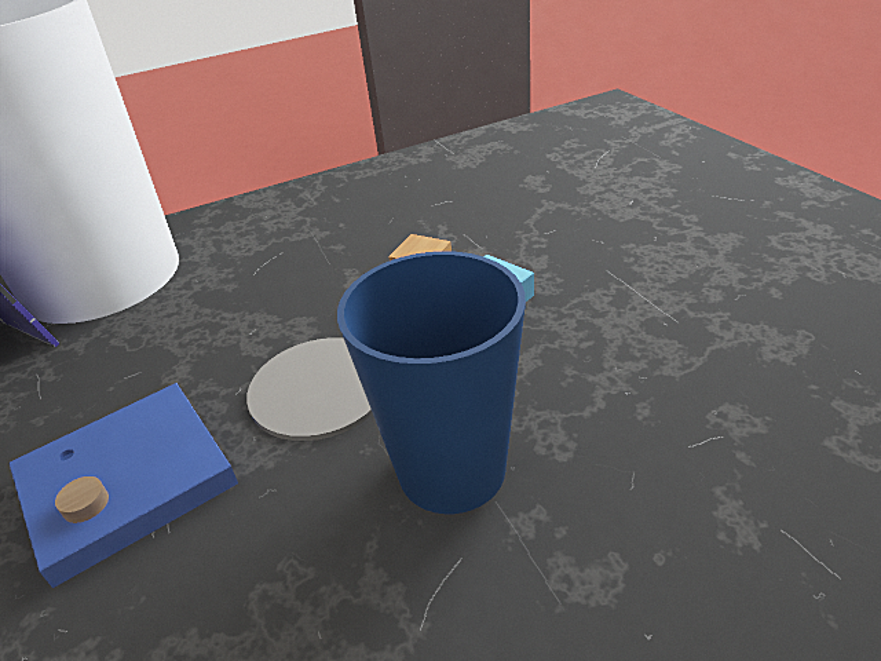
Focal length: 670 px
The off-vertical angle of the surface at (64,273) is 1 degree.
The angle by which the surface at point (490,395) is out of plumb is 6 degrees.
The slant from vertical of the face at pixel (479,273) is 6 degrees.
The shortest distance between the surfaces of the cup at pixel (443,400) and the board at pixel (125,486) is 83 mm.
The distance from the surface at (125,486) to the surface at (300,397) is 103 mm.
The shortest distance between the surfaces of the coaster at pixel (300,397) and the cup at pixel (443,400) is 35 mm.
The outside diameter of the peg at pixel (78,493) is 22 mm.
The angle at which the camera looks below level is 38 degrees.
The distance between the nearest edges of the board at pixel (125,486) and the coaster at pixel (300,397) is 26 mm.
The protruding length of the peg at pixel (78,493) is 9 mm.
